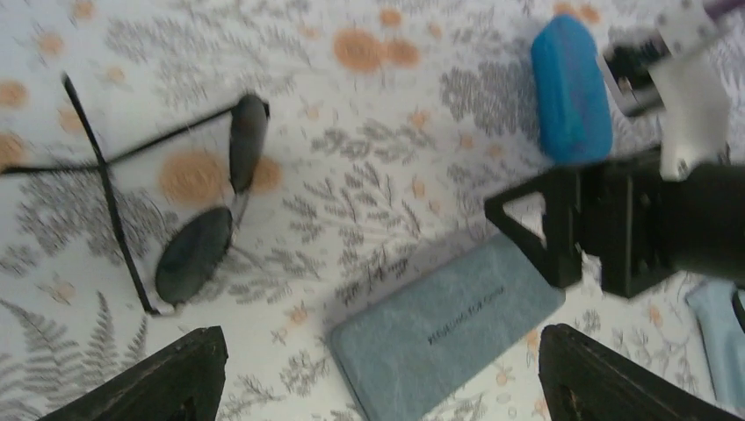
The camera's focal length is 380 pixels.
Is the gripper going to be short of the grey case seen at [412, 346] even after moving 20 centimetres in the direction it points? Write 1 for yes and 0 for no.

0

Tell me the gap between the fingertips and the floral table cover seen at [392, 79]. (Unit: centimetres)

27 centimetres

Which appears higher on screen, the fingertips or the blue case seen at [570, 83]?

The blue case seen at [570, 83]

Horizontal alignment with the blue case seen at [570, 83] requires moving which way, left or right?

Right

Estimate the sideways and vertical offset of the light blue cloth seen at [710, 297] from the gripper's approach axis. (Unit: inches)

12 inches to the right, then 6 inches down

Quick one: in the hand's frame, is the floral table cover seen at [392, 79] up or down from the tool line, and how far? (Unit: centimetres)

4 centimetres up

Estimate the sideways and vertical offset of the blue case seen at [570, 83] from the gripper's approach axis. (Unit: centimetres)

17 centimetres to the right, then 3 centimetres up

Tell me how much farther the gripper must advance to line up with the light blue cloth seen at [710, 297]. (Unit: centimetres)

22 centimetres

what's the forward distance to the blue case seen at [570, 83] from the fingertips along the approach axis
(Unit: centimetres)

29 centimetres

